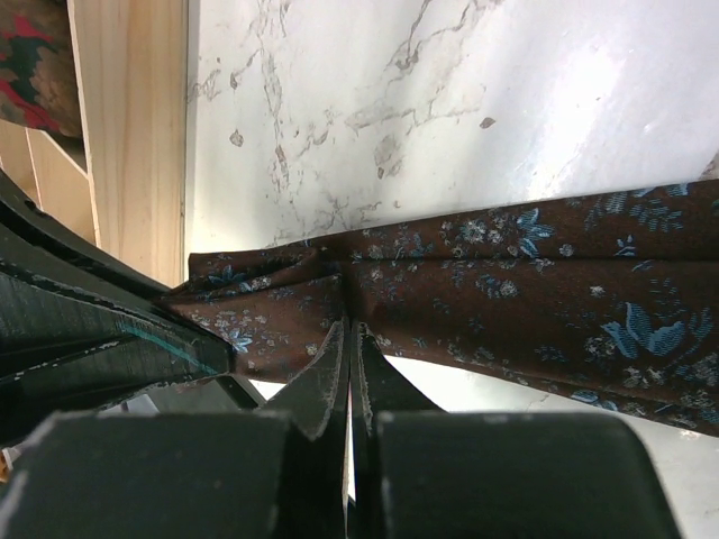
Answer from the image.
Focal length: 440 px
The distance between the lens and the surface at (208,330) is 6.2in.
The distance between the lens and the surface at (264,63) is 7.1in.
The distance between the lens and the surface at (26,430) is 5.4in.
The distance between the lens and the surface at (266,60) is 7.0in.
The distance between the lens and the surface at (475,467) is 1.2in.
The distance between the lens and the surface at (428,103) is 5.2in.
